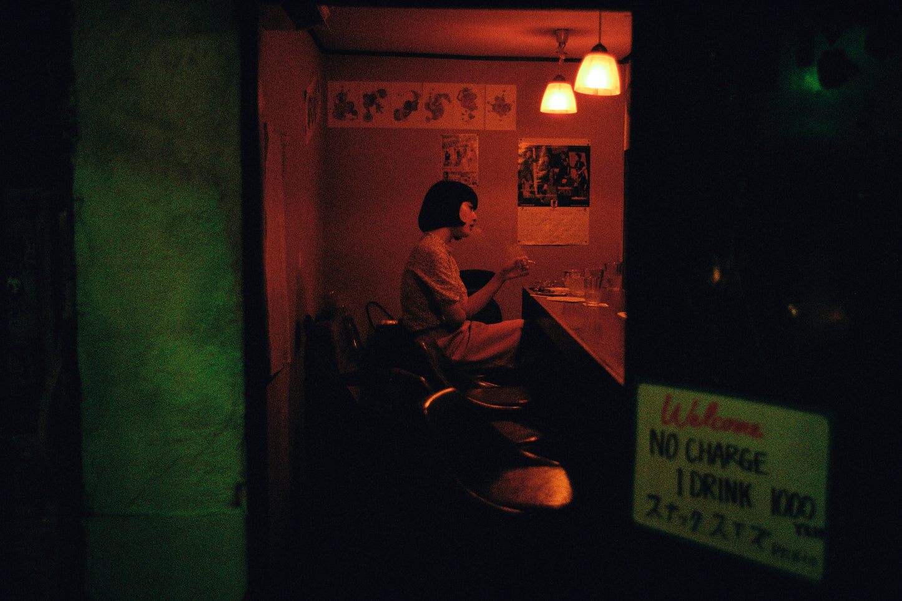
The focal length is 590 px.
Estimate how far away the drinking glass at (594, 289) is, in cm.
320.7
